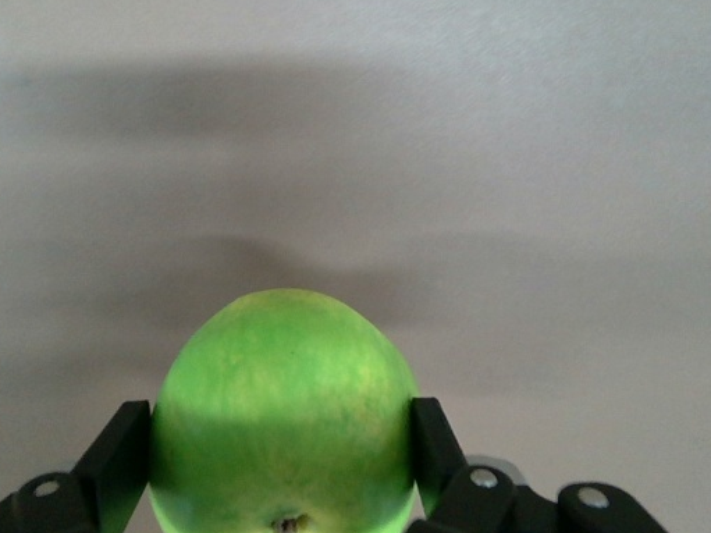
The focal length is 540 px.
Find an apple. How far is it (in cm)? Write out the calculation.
Pixel: (280, 414)
Opposite edges: (152, 420), (408, 420)
Span in pixels = 408 − 152 = 256 px
Physical span ≈ 6.8 cm
Depth = focal length × physical span / span in pixels = 540 × 6.8 / 256 = 14.3 cm
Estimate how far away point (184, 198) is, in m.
0.238
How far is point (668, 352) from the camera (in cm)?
24.9
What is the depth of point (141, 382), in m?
0.265
